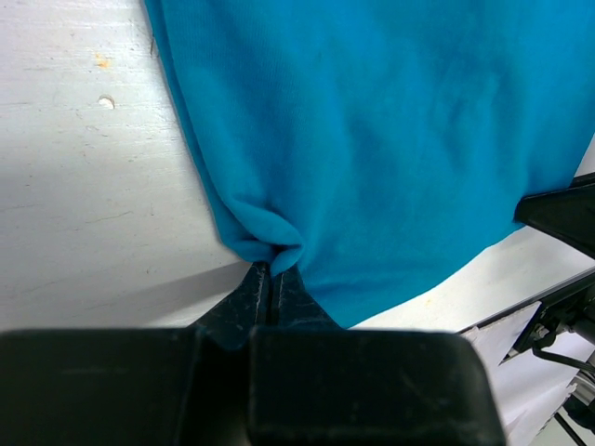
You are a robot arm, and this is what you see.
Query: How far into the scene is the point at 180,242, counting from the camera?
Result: about 5.1 inches
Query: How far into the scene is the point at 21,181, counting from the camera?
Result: about 3.8 inches
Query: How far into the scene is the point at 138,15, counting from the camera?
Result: about 3.5 inches
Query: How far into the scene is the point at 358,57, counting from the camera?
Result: about 4.9 inches
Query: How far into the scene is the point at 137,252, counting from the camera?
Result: about 4.8 inches
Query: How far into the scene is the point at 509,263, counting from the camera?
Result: about 10.7 inches
